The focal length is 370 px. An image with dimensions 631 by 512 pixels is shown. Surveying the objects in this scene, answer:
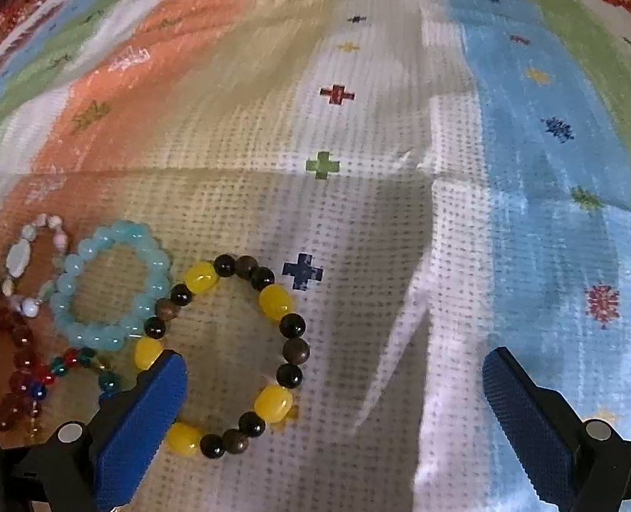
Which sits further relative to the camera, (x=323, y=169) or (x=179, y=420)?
(x=323, y=169)

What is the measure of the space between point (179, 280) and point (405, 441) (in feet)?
0.372

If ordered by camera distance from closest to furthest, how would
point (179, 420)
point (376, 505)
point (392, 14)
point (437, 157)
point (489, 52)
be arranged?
point (376, 505) < point (179, 420) < point (437, 157) < point (489, 52) < point (392, 14)

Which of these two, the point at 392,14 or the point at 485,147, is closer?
the point at 485,147

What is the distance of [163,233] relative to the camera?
0.169m

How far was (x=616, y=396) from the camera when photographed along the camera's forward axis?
114mm

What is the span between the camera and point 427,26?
24.2 centimetres

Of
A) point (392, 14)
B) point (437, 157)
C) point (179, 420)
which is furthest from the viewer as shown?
point (392, 14)

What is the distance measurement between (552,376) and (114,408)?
153 millimetres

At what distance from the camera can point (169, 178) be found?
0.185 m

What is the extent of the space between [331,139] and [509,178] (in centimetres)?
9.4

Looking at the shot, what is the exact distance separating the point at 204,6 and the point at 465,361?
37.7cm

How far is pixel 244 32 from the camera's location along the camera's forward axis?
0.854 ft

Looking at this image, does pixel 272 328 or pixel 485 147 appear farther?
pixel 485 147

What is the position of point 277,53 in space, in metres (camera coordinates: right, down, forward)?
(-0.029, -0.144, 0.235)

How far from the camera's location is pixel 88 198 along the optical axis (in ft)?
0.614

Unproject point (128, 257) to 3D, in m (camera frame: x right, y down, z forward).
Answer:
(-0.092, 0.001, 0.165)

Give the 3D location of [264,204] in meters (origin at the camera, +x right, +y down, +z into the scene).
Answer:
(-0.024, -0.024, 0.170)

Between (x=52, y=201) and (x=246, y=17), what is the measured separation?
0.220 metres

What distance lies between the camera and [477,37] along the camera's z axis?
235 mm

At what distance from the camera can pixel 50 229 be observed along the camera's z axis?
18.0 cm

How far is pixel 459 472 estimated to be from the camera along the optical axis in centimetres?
10.9

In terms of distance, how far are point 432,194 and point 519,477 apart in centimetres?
12.9
